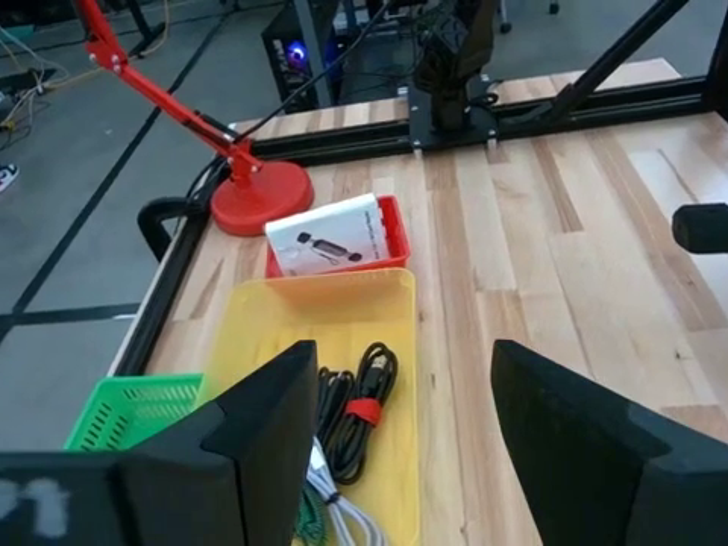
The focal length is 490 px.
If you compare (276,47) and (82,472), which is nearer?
(82,472)

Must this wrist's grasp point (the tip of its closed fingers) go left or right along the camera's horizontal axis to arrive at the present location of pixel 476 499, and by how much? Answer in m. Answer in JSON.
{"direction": "right", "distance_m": 0.077}

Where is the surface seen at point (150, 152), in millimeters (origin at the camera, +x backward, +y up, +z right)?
(-2896, 711, -1258)

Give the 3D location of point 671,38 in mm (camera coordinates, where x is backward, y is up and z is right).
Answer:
(-2664, 1277, 1674)

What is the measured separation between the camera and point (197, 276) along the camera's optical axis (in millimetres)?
630

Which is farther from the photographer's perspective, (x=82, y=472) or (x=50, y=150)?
(x=50, y=150)

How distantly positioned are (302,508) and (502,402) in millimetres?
305

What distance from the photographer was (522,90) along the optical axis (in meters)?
0.82

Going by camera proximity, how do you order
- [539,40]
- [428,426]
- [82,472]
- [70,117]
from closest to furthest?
[82,472]
[428,426]
[539,40]
[70,117]

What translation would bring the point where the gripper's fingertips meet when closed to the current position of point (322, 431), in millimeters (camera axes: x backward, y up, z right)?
(-305, -114, -45)

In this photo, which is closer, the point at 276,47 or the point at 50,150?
the point at 276,47

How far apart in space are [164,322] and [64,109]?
3.91 m

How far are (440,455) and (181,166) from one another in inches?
103.92

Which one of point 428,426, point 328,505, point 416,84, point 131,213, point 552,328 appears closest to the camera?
point 328,505

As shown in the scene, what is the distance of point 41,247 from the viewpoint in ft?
7.74

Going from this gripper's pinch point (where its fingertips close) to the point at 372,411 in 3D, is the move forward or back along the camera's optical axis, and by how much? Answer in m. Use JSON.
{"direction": "forward", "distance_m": 0.307}

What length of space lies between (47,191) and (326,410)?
2.99 m

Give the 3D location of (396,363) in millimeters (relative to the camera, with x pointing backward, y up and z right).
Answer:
(-460, -85, 30)

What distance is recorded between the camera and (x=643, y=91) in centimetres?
72.3

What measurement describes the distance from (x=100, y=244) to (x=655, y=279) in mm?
2347

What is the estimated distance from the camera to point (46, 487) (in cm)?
3.5

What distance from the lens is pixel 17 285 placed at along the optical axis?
2.16 meters

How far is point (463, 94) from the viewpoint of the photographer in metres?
0.70

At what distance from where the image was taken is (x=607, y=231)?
1.829 ft

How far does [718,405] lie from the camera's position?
1.289ft

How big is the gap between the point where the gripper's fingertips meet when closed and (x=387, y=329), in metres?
0.40

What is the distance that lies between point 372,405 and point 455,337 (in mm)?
121
